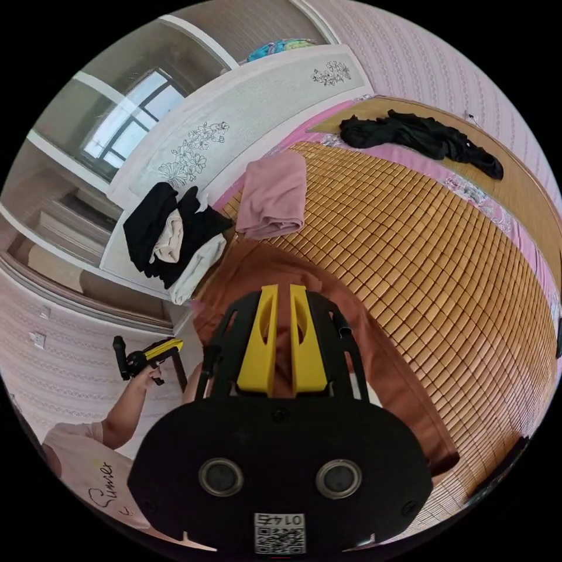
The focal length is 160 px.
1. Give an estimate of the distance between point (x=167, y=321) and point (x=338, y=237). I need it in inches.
About 65.3 inches
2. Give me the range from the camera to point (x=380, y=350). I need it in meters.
About 0.248 meters
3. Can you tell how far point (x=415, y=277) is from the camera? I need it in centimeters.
About 25.6 centimeters
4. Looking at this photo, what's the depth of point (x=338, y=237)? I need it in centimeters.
About 35.6 centimeters
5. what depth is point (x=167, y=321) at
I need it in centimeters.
About 135.6 centimeters
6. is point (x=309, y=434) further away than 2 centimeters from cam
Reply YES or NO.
YES
